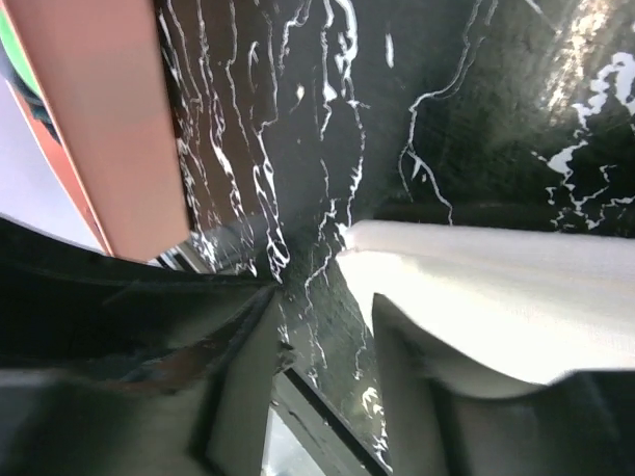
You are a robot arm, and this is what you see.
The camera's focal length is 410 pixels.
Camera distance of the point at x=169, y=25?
266 mm
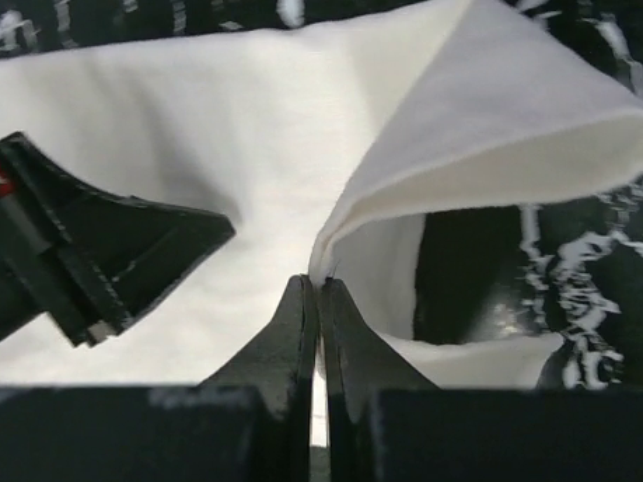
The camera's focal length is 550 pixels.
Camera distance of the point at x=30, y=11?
333 mm
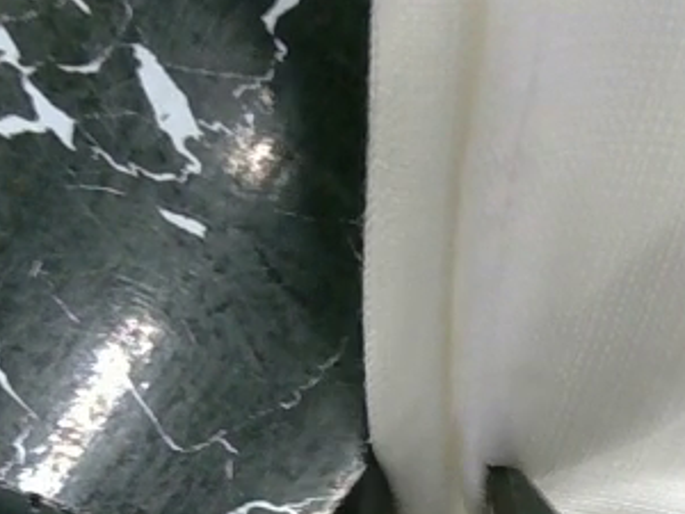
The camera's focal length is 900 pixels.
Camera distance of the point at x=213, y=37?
110 mm
